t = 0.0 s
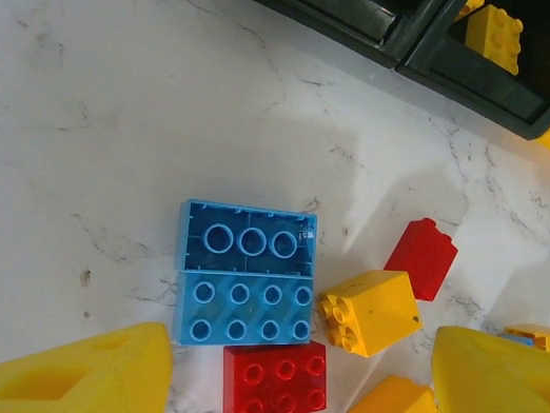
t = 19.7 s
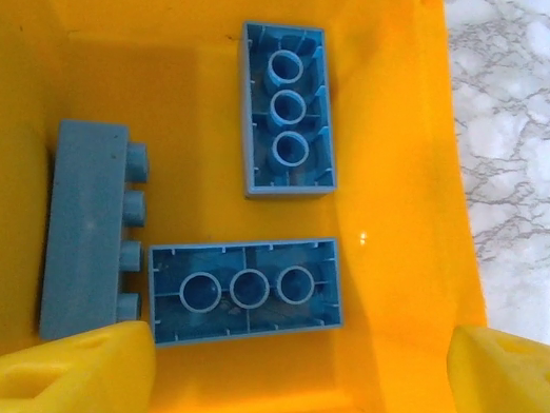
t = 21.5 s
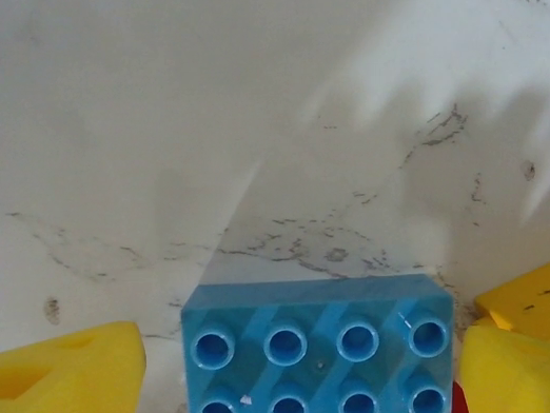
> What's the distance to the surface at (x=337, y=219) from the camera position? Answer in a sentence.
It's roughly 111 millimeters from the lens.
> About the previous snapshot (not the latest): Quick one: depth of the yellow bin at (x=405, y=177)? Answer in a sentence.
The depth is 116 millimeters.
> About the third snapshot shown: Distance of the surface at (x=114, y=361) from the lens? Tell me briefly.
Roughly 83 millimeters.
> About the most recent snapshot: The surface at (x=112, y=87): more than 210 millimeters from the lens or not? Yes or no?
No.
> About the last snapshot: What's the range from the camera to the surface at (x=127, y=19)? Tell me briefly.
Somewhere near 106 millimeters.
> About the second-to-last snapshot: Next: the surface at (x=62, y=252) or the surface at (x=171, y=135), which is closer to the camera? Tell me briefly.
Going with the surface at (x=62, y=252).
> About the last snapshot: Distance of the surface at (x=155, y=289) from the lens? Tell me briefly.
Somewhere near 113 millimeters.
